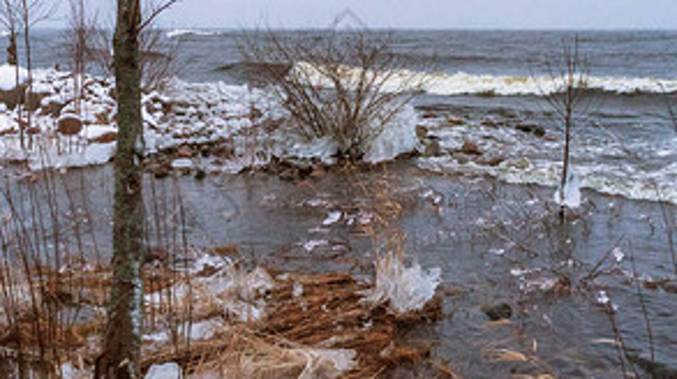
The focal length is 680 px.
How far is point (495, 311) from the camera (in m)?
4.615
